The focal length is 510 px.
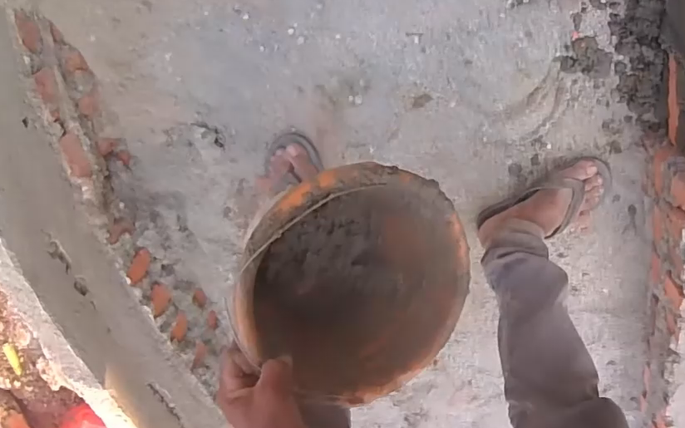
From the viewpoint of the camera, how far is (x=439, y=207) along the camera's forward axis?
0.510 meters

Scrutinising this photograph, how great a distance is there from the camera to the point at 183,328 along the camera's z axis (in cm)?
90.7

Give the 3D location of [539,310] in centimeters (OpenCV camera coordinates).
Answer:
(26.5, 13.2, 65.1)

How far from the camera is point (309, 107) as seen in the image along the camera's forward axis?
0.821m

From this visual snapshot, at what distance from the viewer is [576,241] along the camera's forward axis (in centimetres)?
84.6

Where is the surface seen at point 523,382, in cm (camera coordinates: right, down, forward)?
(21.8, 21.0, 57.9)

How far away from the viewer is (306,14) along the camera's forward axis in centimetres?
72.1

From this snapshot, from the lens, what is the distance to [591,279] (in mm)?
880

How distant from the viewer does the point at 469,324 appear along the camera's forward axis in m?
0.966

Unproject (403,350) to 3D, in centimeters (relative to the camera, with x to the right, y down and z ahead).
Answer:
(6.8, 15.7, 57.2)

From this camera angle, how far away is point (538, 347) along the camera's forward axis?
0.614 m

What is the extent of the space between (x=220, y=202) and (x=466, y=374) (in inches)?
24.53

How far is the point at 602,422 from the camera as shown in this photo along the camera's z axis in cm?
45.3
